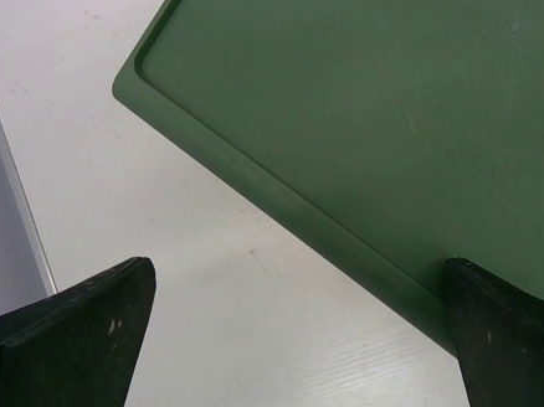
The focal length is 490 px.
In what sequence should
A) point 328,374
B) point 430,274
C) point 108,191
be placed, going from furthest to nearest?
point 108,191
point 328,374
point 430,274

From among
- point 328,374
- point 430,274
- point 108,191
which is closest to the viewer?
point 430,274

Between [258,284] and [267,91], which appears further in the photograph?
[258,284]

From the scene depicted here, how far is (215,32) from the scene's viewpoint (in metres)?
0.162

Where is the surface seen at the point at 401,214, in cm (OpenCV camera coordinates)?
(4.1, 0.3, 15.1)

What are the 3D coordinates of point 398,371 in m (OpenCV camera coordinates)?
(0.097, 0.130, 0.363)

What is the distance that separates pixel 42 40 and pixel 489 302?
43.8cm

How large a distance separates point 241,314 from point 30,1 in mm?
320

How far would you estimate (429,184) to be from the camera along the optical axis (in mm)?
149

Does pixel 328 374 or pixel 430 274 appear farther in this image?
pixel 328 374

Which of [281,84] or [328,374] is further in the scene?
[328,374]

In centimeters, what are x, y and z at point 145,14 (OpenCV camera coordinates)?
(-10.2, -15.4, 40.8)

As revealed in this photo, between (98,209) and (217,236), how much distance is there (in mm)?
109

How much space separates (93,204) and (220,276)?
127 mm

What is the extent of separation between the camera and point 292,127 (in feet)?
0.517

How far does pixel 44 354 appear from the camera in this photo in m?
0.096

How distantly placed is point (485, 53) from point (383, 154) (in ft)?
0.142

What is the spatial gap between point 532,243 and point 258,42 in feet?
0.350

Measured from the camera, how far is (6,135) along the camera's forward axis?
1.464 ft

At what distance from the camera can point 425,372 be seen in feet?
1.174

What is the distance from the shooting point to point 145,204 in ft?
1.358

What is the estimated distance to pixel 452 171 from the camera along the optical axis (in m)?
0.147

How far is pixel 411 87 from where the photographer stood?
0.489 ft
